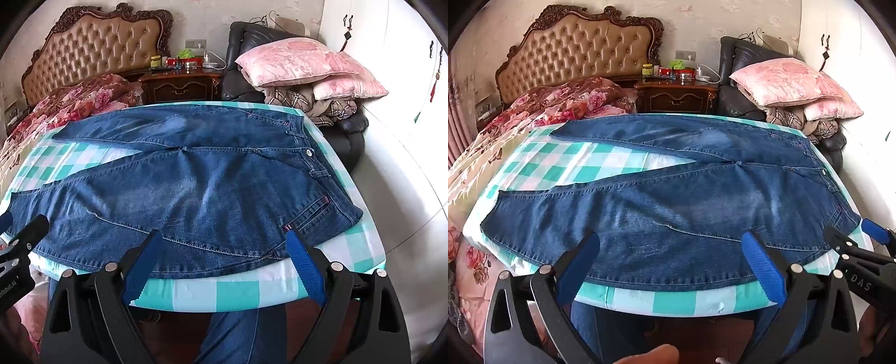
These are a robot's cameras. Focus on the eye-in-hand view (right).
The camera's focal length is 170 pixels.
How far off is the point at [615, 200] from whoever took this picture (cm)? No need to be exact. 30
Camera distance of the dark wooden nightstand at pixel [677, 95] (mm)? 1059
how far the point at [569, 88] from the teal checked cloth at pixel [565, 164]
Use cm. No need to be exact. 108
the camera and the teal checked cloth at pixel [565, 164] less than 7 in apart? Nope.
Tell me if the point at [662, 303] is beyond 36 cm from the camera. Nope.
